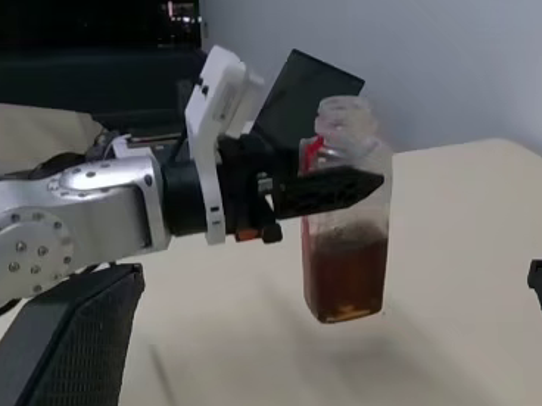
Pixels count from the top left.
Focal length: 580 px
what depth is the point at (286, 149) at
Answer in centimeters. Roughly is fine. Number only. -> 36
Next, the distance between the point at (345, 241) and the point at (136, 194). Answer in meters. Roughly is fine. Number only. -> 0.14
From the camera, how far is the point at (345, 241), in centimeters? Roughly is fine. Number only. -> 39
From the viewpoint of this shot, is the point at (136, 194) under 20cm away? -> No.
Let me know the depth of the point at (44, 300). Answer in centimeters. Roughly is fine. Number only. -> 8
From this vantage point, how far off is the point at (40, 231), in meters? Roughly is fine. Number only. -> 0.29
